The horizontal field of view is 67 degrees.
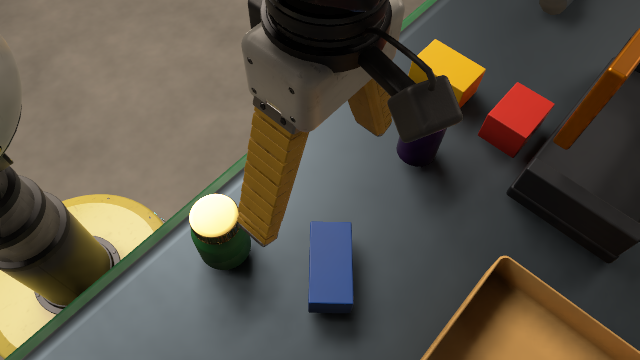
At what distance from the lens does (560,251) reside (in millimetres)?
613

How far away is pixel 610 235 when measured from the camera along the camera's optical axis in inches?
22.26

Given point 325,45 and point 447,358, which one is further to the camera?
point 447,358

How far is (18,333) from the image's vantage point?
1.08 m

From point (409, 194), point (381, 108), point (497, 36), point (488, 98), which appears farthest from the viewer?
point (497, 36)

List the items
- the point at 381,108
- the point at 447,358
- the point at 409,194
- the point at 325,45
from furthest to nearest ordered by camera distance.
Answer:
the point at 409,194, the point at 447,358, the point at 381,108, the point at 325,45

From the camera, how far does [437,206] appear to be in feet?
2.10

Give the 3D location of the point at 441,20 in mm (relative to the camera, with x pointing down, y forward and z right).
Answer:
(-270, 819, 205)

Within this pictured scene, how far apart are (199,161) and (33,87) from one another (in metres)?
0.71

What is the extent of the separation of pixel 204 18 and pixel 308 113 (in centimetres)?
188.5

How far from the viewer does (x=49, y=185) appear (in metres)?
1.57

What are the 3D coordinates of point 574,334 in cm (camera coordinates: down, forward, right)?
(17.8, 55.7, 29.2)

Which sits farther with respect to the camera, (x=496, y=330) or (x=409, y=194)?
(x=409, y=194)

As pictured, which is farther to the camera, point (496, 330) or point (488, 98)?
point (488, 98)

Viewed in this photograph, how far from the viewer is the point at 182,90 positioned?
1.78 metres

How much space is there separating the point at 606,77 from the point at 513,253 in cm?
24.2

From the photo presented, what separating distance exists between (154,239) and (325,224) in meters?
0.27

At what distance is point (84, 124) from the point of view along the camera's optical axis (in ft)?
5.57

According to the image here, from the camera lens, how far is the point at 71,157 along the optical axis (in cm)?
162.7

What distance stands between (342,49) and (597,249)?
0.51 meters

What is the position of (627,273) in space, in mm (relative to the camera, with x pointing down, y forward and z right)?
(116, 600, 381)

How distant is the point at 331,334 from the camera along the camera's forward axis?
1.819ft

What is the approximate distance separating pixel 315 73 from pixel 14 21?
85.55 inches
